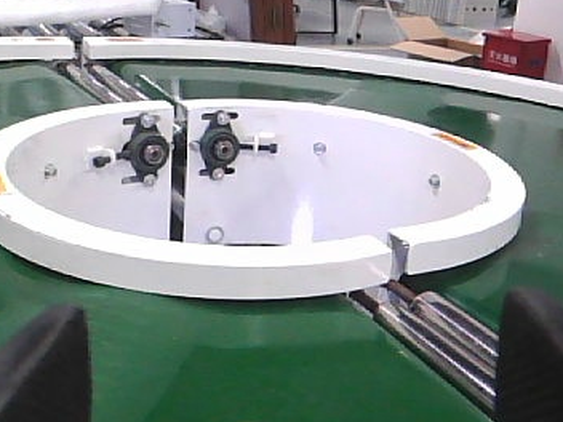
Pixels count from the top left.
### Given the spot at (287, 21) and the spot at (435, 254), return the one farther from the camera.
The spot at (287, 21) is the farther one.

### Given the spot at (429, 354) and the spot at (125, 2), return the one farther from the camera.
The spot at (125, 2) is the farther one.

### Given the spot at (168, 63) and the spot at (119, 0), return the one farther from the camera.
The spot at (119, 0) is the farther one.

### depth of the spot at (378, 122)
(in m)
Estimated at 1.17 m.

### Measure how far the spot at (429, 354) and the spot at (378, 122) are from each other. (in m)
Roughly 0.59 m.

